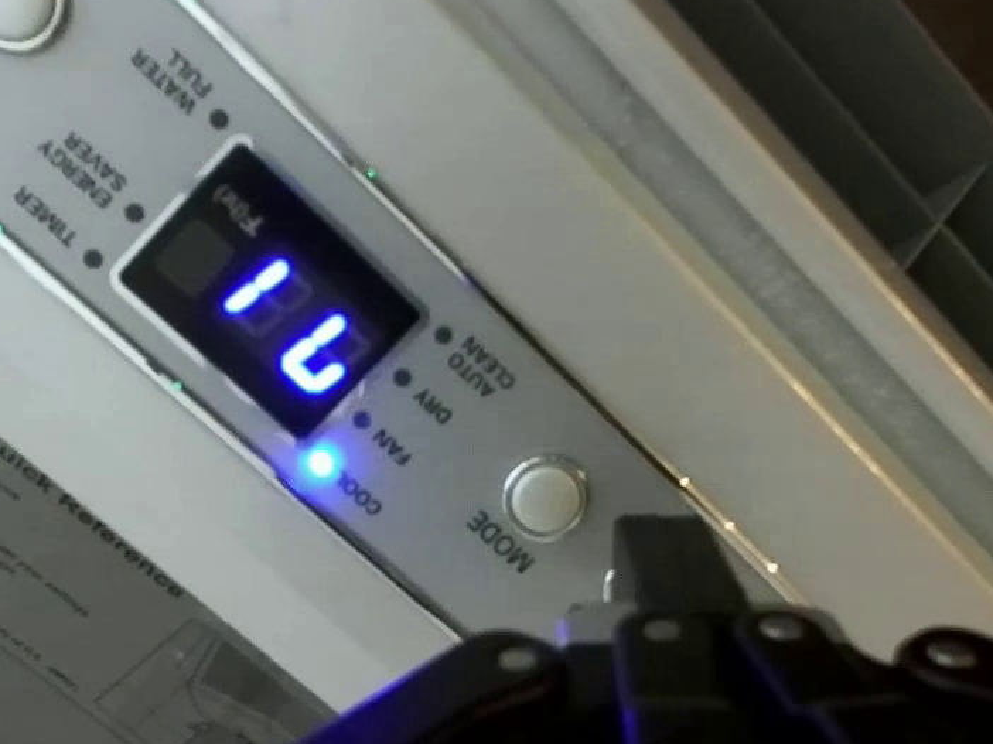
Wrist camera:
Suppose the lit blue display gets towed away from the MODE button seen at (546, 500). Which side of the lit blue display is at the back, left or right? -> Right.
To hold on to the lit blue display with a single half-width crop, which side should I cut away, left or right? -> Right.
